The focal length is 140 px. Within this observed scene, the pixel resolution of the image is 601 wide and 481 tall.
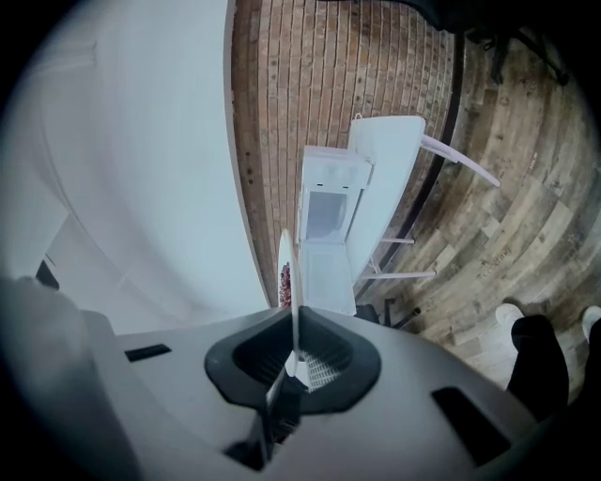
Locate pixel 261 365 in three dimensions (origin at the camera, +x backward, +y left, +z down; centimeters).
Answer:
(-6.6, 2.3, 7.5)

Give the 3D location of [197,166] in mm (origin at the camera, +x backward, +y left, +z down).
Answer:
(-715, 643, -453)

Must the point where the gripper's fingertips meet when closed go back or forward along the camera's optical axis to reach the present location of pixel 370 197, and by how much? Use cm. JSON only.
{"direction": "forward", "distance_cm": 37.6}

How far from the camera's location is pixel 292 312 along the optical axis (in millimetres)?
97

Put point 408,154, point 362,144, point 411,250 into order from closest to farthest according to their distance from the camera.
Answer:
point 408,154
point 362,144
point 411,250

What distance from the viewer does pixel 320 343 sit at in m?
0.076

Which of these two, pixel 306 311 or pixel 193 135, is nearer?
pixel 306 311

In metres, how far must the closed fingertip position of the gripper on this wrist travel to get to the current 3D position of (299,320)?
0.014

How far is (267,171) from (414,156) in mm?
837

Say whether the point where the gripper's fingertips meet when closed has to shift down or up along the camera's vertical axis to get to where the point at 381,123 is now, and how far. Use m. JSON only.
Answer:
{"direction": "up", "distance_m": 0.443}

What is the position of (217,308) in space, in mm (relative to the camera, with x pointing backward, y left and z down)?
(-2467, 1686, 1408)

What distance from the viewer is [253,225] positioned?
3.934ft

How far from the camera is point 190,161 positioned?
686mm

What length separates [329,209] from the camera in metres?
0.886

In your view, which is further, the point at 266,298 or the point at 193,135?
the point at 266,298

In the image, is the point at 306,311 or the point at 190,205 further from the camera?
the point at 190,205

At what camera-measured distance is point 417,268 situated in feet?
3.306

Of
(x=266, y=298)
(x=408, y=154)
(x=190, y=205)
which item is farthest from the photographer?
(x=266, y=298)

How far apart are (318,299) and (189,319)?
10.792 feet

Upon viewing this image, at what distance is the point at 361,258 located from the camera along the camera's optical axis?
54.9 centimetres

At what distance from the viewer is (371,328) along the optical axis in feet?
0.224

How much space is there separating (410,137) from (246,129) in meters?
0.849

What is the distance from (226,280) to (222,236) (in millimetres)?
783

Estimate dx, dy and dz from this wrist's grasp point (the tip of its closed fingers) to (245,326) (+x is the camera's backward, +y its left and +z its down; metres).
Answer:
(0.036, 0.024, -0.004)

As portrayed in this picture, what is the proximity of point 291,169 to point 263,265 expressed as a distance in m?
1.100

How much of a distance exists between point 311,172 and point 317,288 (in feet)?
1.533

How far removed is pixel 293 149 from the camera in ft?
2.563
